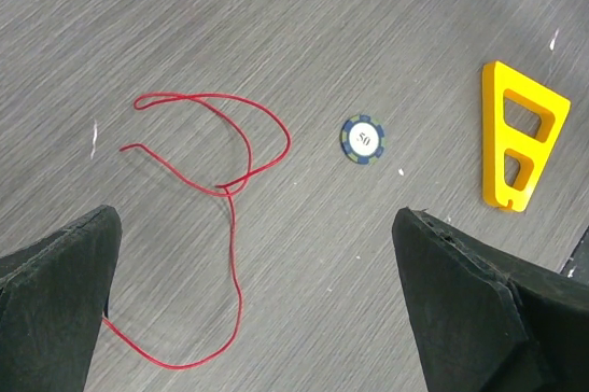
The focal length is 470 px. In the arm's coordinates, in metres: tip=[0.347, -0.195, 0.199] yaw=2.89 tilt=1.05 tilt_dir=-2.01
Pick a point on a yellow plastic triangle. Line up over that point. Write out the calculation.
Yellow plastic triangle: at (505, 83)
Going straight down, the gripper lands at: (181, 223)
Offset right in the image ≈ 0.284 m
Offset up in the image ≈ 0.127 m
Image right, in the arm's axes = (cos(yaw), sin(yaw)) = (cos(2.89), sin(2.89)) = (-0.969, 0.249)
Image up, in the arm's axes = (-sin(yaw), cos(yaw)) = (-0.249, -0.969)
Move = offset right × image right + offset up × image up = 0.284 × (-0.969, 0.249) + 0.127 × (-0.249, -0.969) = (-0.307, -0.052) m
Target = tip + move = (0.347, -0.195) + (-0.307, -0.052) = (0.040, -0.247) m
Length of the move = √((-0.307)² + (-0.052)²) = 0.311 m
Already lined up (within 0.02 m)? 0.311 ≥ 0.02, so no
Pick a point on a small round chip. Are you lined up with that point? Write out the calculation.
Small round chip: at (362, 136)
Going straight down, the gripper lands at: (181, 223)
Offset right in the image ≈ 0.143 m
Offset up in the image ≈ 0.071 m
Image right, in the arm's axes = (cos(yaw), sin(yaw)) = (cos(2.89), sin(2.89)) = (-0.969, 0.249)
Image up, in the arm's axes = (-sin(yaw), cos(yaw)) = (-0.249, -0.969)
Move = offset right × image right + offset up × image up = 0.143 × (-0.969, 0.249) + 0.071 × (-0.249, -0.969) = (-0.156, -0.033) m
Target = tip + move = (0.347, -0.195) + (-0.156, -0.033) = (0.191, -0.228) m
Length of the move = √((-0.156)² + (-0.033)²) = 0.159 m
Lined up (within 0.02 m)? 0.159 ≥ 0.02, so no
